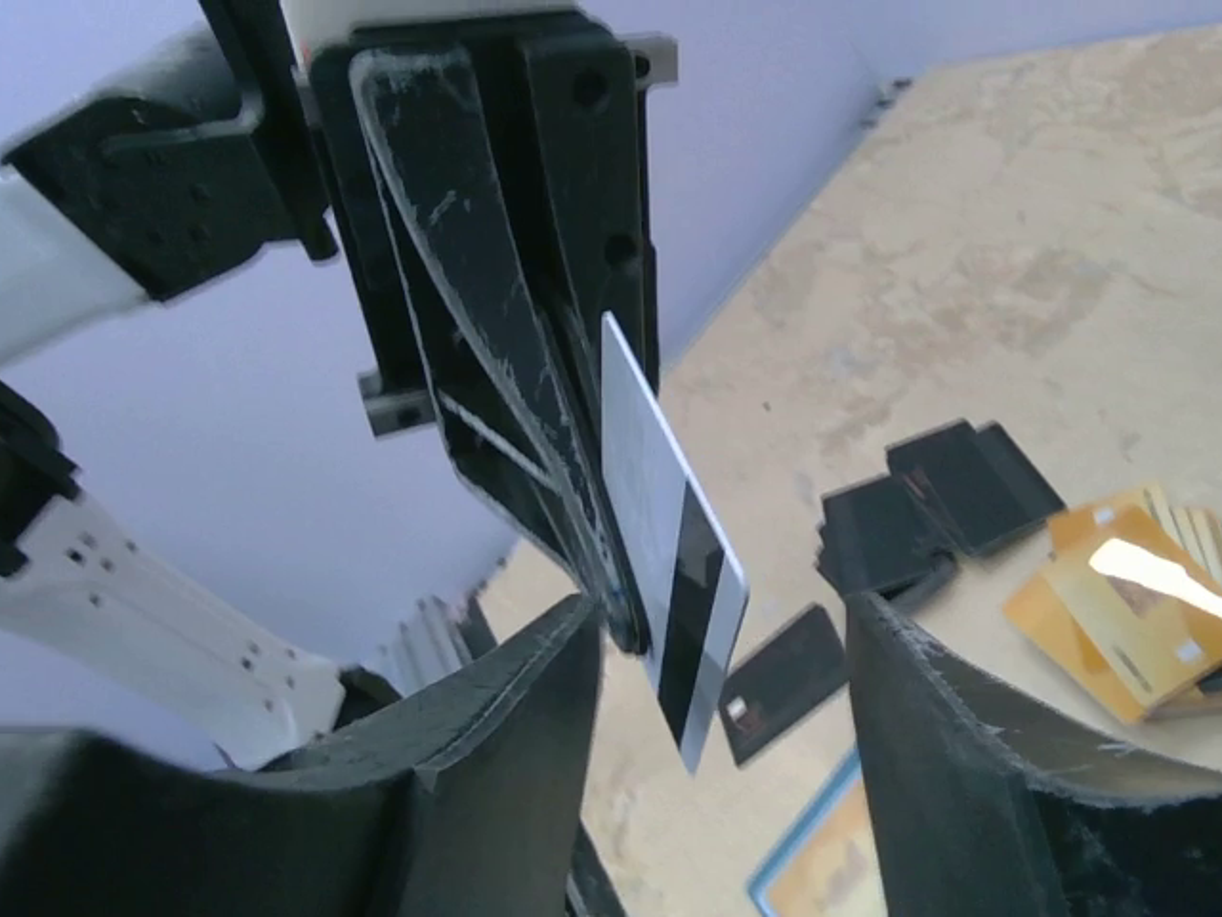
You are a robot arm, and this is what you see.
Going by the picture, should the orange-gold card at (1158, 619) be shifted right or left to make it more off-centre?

right

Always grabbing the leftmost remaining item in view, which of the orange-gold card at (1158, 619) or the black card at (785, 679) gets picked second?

the orange-gold card

